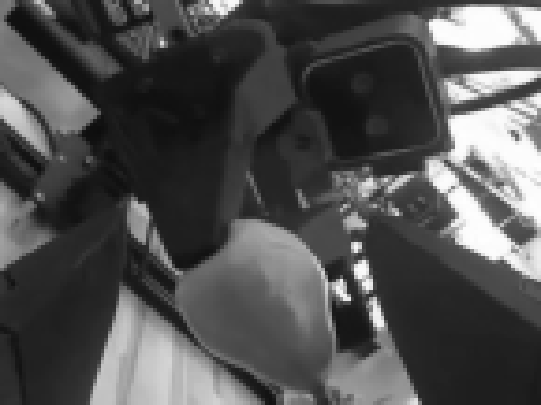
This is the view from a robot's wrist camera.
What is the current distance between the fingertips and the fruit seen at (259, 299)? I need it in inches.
approximately 0.6 in
